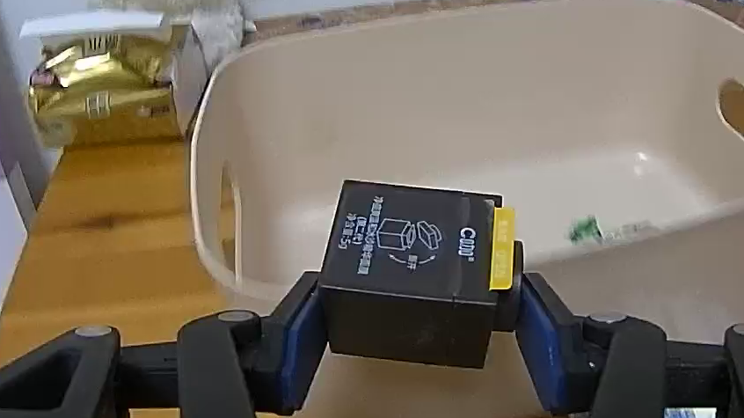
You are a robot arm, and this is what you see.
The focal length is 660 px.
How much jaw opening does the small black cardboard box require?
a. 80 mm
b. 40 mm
b. 40 mm

